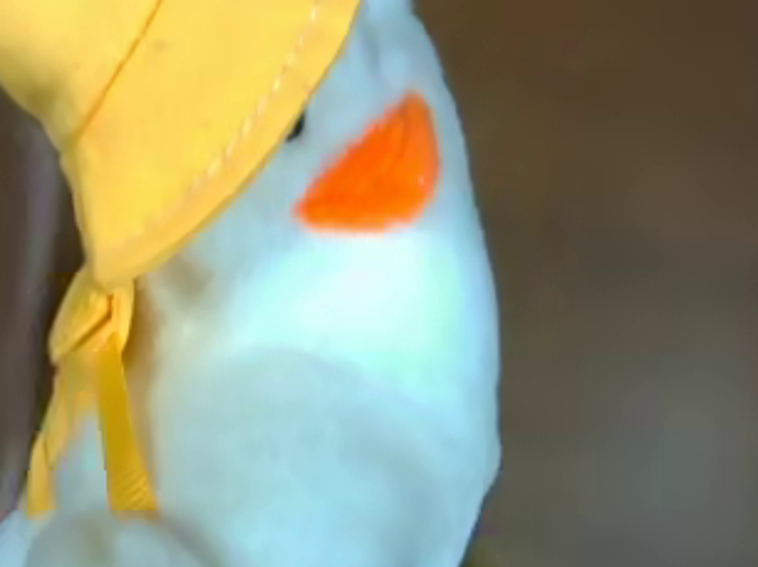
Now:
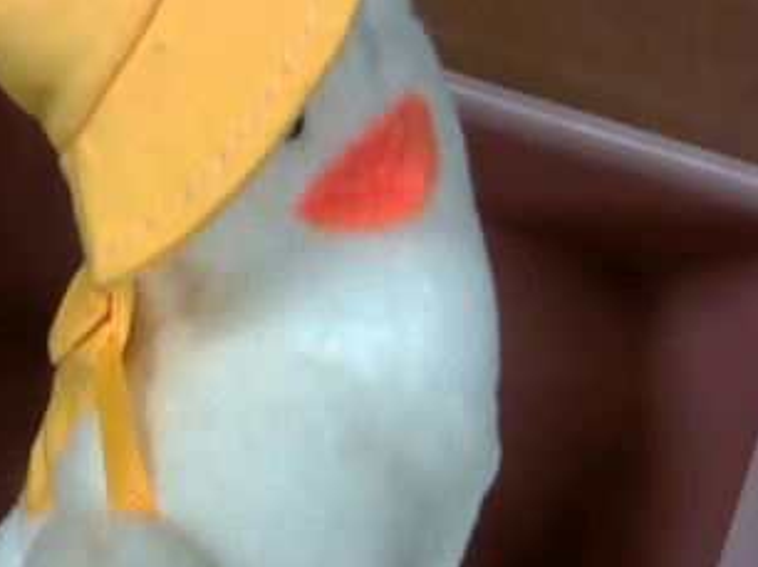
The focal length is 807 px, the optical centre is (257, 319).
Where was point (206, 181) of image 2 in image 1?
moved
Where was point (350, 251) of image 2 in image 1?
moved
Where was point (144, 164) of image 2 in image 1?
moved
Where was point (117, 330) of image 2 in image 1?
moved
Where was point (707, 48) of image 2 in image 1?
out of view
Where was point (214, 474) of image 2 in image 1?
moved
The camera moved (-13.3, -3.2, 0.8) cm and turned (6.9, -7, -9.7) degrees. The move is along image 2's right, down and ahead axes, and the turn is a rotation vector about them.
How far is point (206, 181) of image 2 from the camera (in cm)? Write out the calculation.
Match in image 1: it moved, so can't triangulate
Estimated depth ≈ 7.8 cm
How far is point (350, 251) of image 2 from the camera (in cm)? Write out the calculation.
Match in image 1: it moved, so can't triangulate
Estimated depth ≈ 8.7 cm
